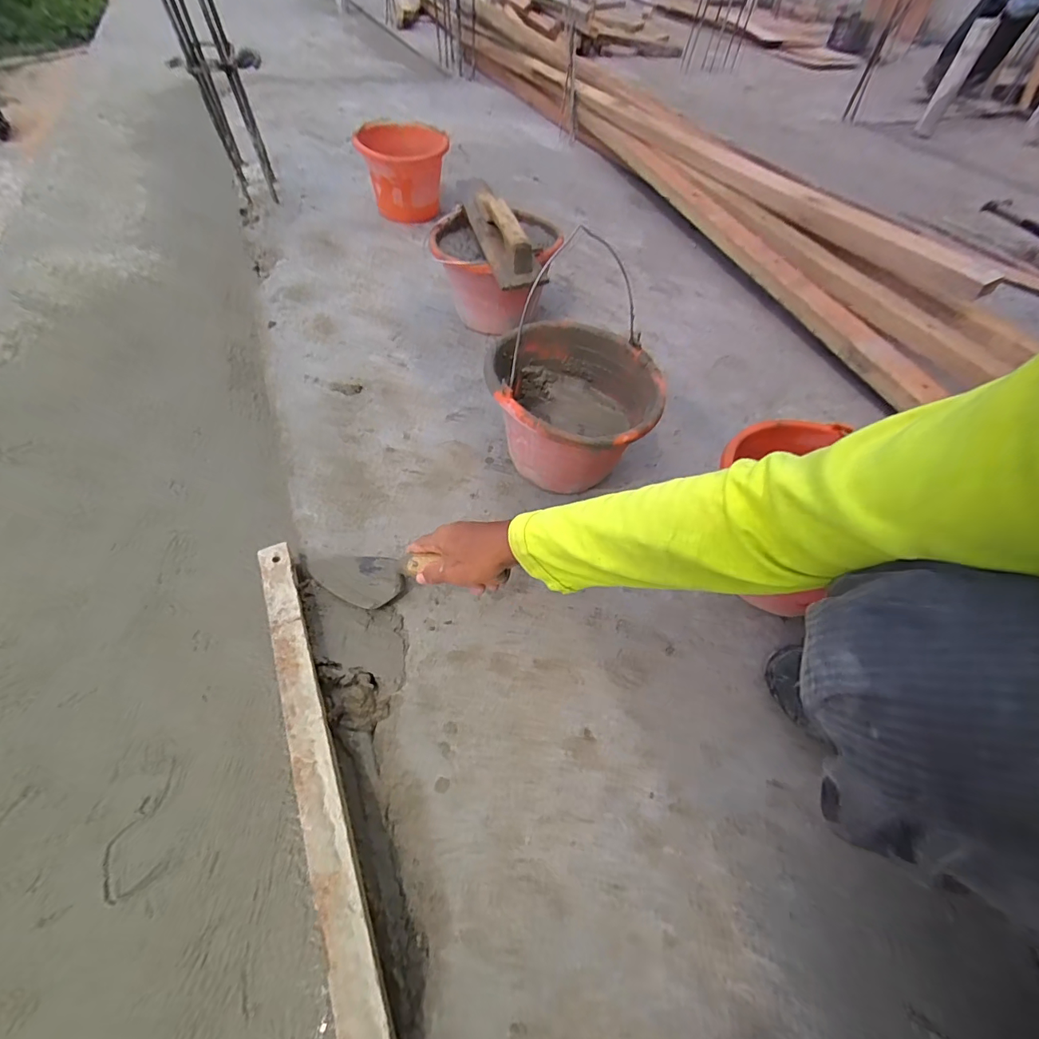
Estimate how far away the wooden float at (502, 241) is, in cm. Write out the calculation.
Edges: (476, 179), (522, 285)
True size: about 19.7 cm
Size in pixels = sqrt((522 - 476)^2 + (285 - 179)^2) = 116 px
Focal length: about 470 px
Depth = focal length * true size / size in pixels = 470 * 19.7 / 116 = 79.8 cm
